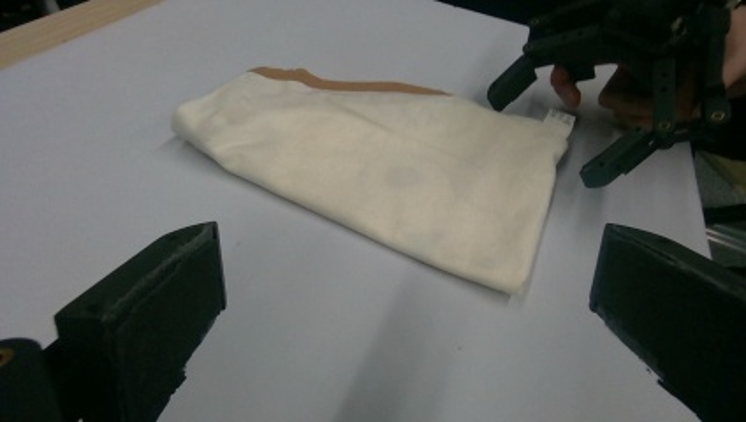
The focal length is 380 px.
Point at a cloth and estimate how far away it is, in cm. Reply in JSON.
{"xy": [426, 169], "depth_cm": 25.1}
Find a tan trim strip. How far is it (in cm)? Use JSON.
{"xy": [53, 30], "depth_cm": 36.1}
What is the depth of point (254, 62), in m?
0.323
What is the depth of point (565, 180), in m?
0.269
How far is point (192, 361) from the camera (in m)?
0.167
